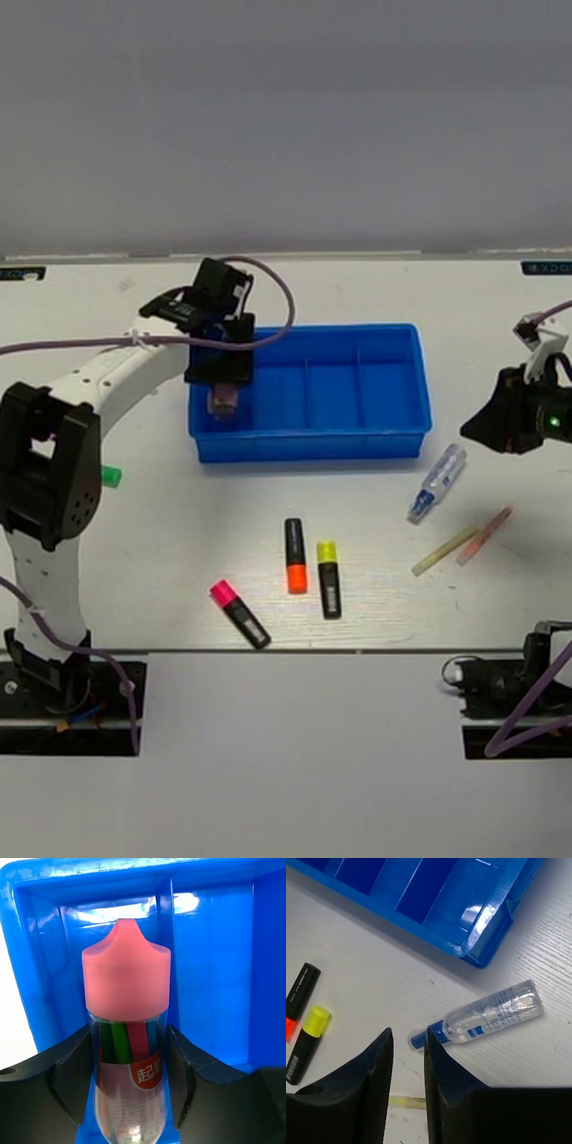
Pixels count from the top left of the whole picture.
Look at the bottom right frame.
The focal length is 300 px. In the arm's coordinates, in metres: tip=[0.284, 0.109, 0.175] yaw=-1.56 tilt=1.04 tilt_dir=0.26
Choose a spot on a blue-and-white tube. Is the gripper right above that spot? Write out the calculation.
Blue-and-white tube: pixel (487, 1016)
Spot straight below the gripper: (474, 1034)
Offset right in the image ≈ 0.013 m
Offset up in the image ≈ 0.017 m
Image right, in the arm's axes = (cos(yaw), sin(yaw)) = (cos(-1.56), sin(-1.56)) = (0.011, -1.000)
Image up, in the arm's axes = (-sin(yaw), cos(yaw)) = (1.000, 0.011)
Move = offset right * image right + offset up * image up = 0.013 * (0.011, -1.000) + 0.017 * (1.000, 0.011) = (0.017, -0.013) m
Target = tip + move = (0.284, 0.109) + (0.017, -0.013) = (0.301, 0.096) m
Distance to move = sqrt(0.017^2 + (-0.013)^2) = 0.021 m
Lined up (within 0.02 m)? 0.021 >= 0.02, so no
